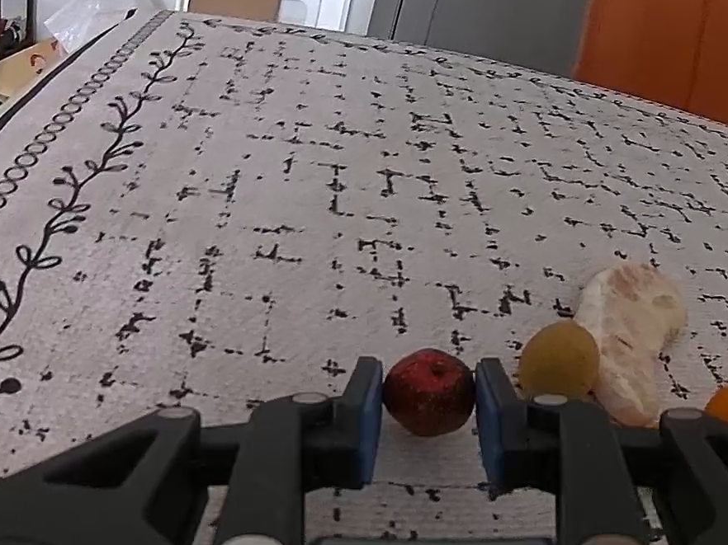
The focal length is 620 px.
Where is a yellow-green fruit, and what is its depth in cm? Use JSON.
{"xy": [560, 359], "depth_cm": 19.0}
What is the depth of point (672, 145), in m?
0.437
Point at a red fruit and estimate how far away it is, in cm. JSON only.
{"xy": [427, 389], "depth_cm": 14.2}
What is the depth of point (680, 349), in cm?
24.1
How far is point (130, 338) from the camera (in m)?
0.170
